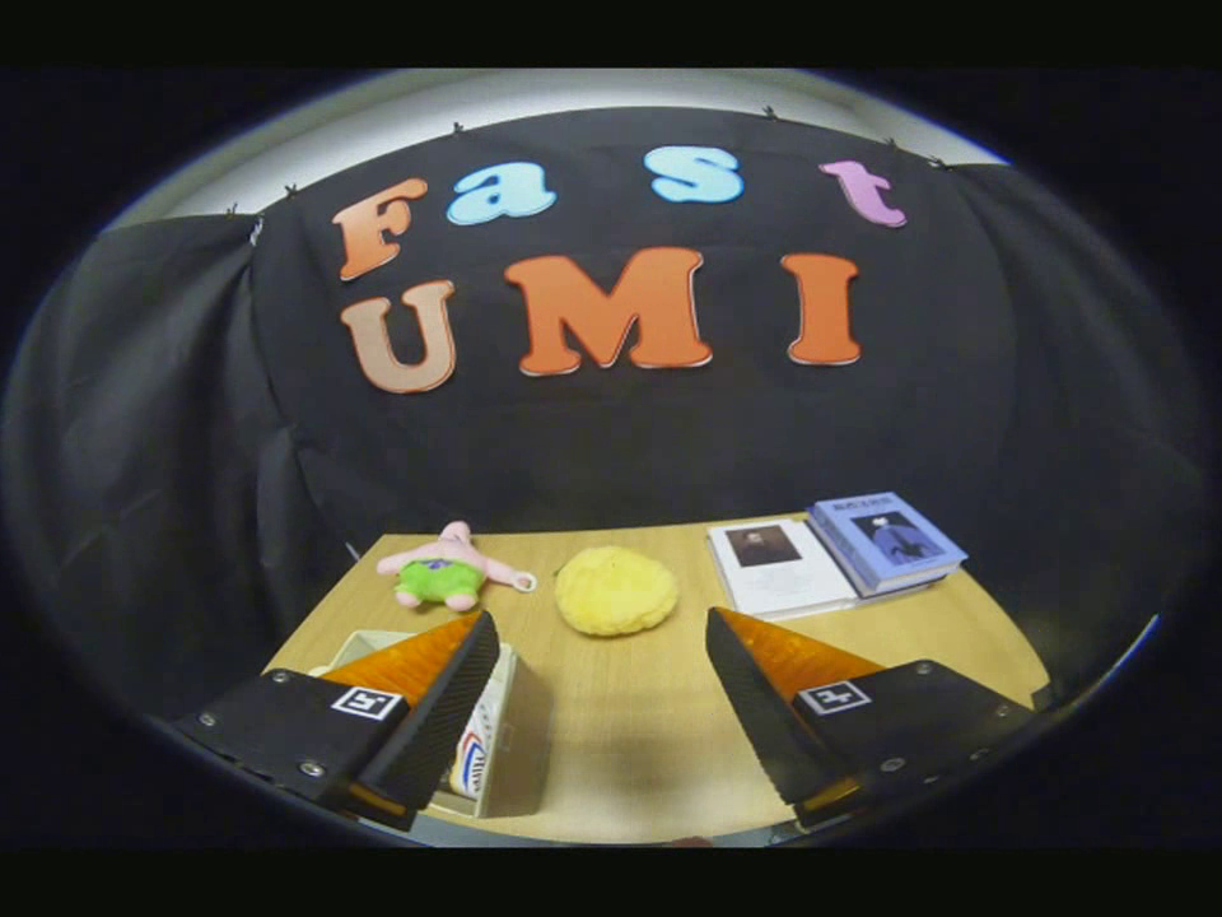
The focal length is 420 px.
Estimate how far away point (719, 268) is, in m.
0.65
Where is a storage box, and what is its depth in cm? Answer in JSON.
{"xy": [514, 696], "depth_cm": 29.7}
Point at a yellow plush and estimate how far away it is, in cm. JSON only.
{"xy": [616, 583], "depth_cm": 48.7}
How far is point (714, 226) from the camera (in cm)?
61.3
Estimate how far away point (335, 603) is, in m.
0.58
